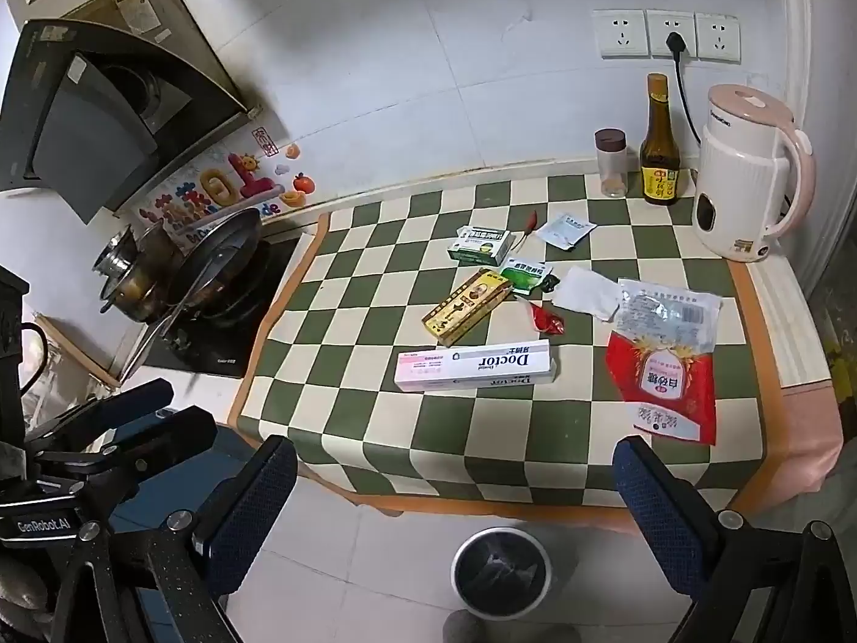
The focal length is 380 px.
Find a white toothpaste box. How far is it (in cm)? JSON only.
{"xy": [510, 363], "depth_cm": 46.9}
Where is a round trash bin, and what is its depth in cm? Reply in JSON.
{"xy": [500, 571], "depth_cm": 94.9}
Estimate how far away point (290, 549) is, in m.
1.224
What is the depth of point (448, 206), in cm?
75.9
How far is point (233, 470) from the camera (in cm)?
132.9
